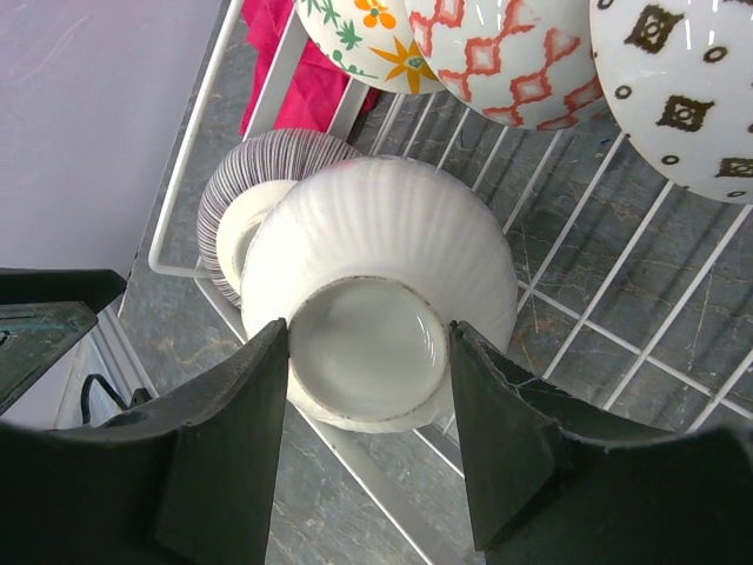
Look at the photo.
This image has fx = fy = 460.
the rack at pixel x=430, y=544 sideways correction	right: 2.0 cm
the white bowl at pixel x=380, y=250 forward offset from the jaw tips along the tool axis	2.0 cm
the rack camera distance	16.0 cm
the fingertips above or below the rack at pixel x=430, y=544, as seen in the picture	above
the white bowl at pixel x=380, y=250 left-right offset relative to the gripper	right: 0.3 cm
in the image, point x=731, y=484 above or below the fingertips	below
